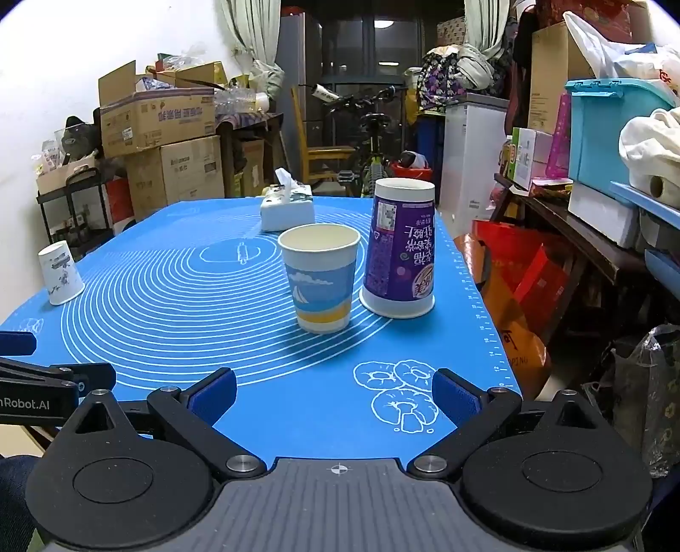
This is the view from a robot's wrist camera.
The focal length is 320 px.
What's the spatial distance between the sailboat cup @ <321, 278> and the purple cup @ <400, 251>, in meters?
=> 0.079 m
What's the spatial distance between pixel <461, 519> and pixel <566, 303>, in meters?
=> 0.748 m
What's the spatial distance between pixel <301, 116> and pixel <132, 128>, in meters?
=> 1.293 m
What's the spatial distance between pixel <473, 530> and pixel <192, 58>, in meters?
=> 2.283 m
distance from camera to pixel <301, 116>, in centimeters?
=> 187.6 cm
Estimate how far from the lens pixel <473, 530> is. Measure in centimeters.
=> 3.8 cm
